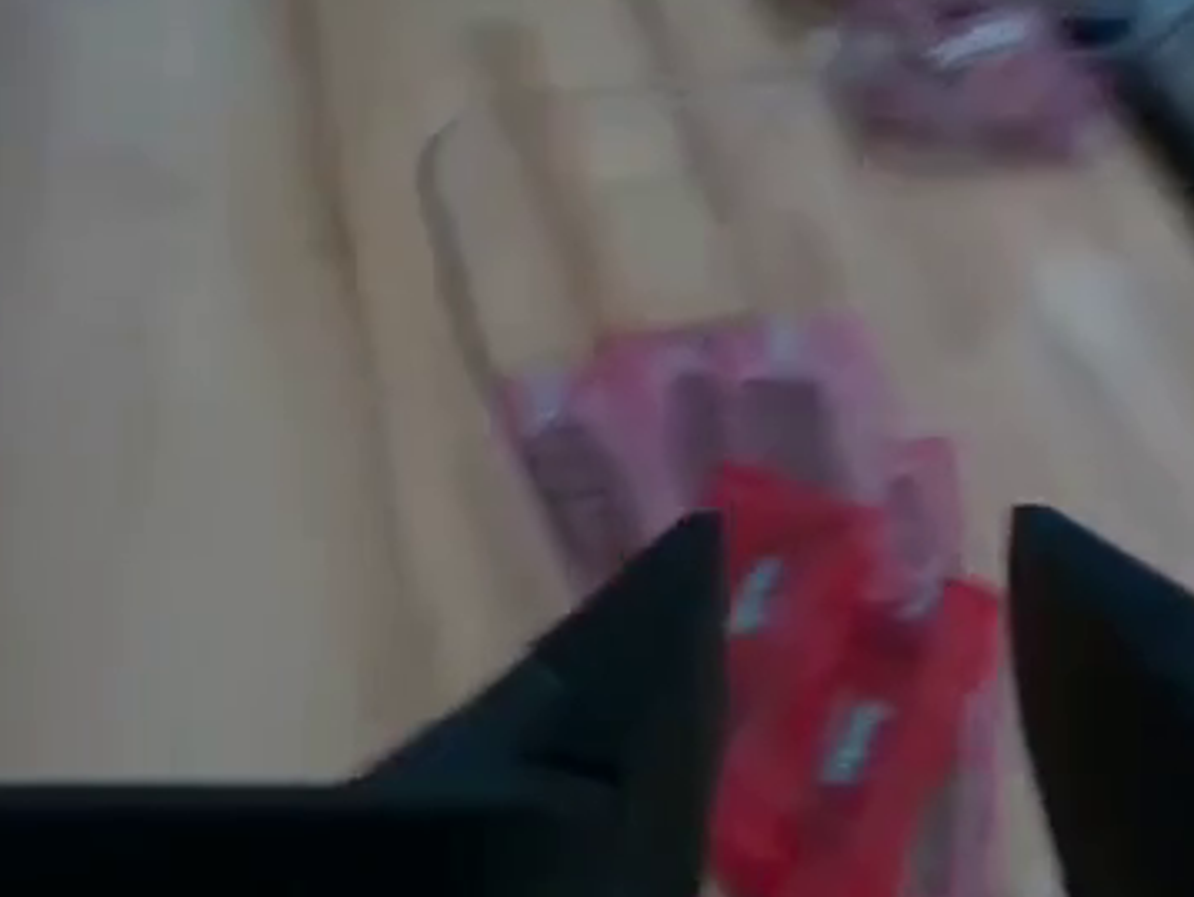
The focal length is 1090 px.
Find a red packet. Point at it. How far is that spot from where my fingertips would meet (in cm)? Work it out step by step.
Where the fingertips would meet: at (844, 553), depth ≈ 10.9 cm
Red packet: at (925, 648), depth ≈ 31.7 cm
Ahead = object depth - fingertip depth = 31.7 - 10.9 = 20.8 cm
Right of the fingertips ≈ 4.4 cm
Down from the fingertips ≈ 6.3 cm
Total distance = sqrt(ahead^2 + right^2 + down^2) = sqrt(20.8^2 + 4.4^2 + 6.3^2) = 22.2 cm
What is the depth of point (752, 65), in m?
0.505
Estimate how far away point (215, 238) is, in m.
0.369
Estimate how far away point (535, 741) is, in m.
0.063
